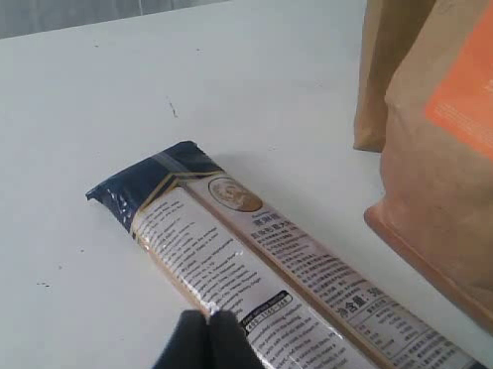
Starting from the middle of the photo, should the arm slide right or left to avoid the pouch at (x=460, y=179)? left
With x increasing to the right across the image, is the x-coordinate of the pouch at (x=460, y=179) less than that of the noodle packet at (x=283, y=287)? no
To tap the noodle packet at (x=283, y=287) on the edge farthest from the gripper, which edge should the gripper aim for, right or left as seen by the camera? right
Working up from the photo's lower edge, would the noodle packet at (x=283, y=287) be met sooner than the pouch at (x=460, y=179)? yes
